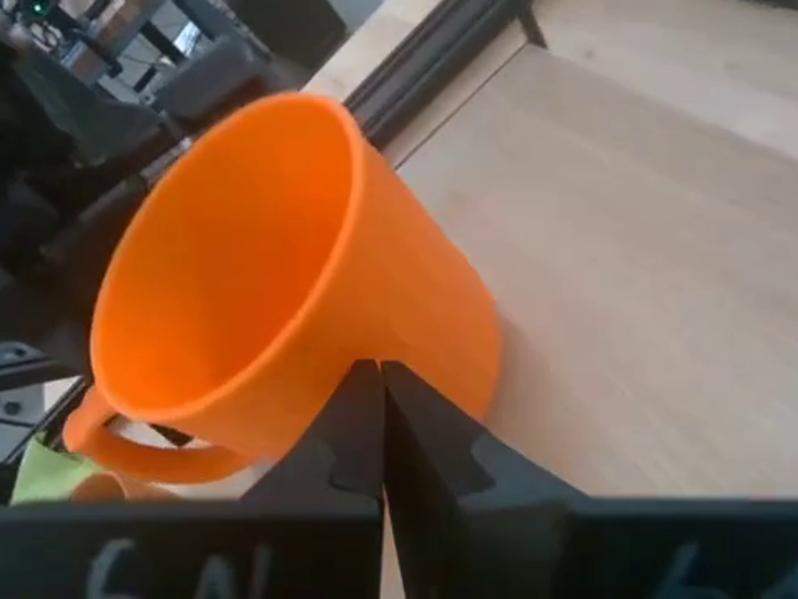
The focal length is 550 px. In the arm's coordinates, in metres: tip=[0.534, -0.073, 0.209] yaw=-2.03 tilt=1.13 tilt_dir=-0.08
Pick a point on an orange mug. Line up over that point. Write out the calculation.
Orange mug: at (246, 280)
Going straight down, the gripper lands at: (644, 565)
Gap right in the picture ≈ -0.061 m
Gap up in the picture ≈ 0.066 m
Picture right, in the arm's axes = (cos(yaw), sin(yaw)) = (cos(-2.03), sin(-2.03)) = (-0.443, -0.896)
Picture up, in the arm's axes = (-sin(yaw), cos(yaw)) = (0.896, -0.443)
Move = gap right · picture right + gap up · picture up = -0.061 · (-0.443, -0.896) + 0.066 · (0.896, -0.443) = (0.086, 0.025) m
New position = tip + move = (0.534, -0.073) + (0.086, 0.025) = (0.620, -0.048) m
Distance to move = √(0.086² + 0.025²) = 0.090 m
Lined up to begin with (within 0.02 m)? 0.090 ≥ 0.02, so no
